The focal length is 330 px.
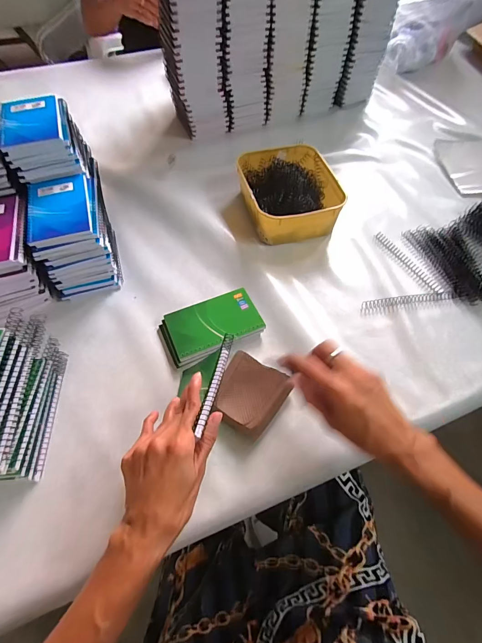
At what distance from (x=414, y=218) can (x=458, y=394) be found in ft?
1.126

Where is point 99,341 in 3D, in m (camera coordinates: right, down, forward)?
(-0.208, 0.029, 0.486)

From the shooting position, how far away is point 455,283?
533mm

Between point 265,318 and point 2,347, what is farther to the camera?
point 265,318

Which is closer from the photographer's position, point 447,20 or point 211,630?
point 211,630

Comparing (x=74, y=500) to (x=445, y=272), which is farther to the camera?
(x=445, y=272)

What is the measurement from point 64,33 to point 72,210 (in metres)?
2.095

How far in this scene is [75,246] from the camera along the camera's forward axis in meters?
0.464

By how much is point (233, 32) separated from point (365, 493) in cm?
86.6

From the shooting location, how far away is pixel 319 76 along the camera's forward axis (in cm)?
77.9

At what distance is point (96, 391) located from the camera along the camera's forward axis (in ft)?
1.442

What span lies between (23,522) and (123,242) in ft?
1.421

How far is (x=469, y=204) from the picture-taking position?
2.014ft

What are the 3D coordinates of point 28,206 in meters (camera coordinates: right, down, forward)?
(-0.308, -0.167, 0.476)

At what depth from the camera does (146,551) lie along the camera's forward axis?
0.268 metres

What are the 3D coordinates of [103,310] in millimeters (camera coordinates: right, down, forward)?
(-216, -18, 516)

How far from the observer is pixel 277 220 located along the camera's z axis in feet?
1.759

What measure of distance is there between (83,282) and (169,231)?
190 millimetres

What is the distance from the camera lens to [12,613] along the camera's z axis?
0.316m

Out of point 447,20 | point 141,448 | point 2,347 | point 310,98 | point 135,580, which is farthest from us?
point 447,20

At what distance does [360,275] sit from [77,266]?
0.446m

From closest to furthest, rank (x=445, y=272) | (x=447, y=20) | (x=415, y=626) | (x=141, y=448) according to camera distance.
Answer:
1. (x=141, y=448)
2. (x=415, y=626)
3. (x=445, y=272)
4. (x=447, y=20)

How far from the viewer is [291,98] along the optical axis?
0.798 metres
